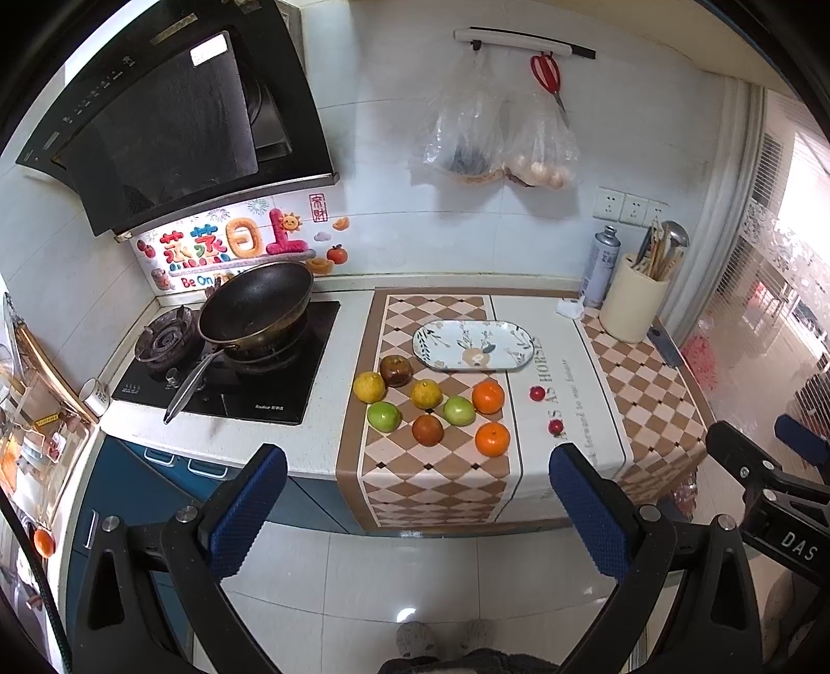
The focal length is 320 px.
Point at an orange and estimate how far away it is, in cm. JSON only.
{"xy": [491, 438], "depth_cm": 53.8}
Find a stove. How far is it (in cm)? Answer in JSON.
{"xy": [272, 394], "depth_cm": 66.1}
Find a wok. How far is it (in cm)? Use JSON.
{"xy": [252, 310], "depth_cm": 77.1}
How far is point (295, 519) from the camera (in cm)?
98.4
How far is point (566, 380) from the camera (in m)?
0.667
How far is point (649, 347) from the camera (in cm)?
73.0
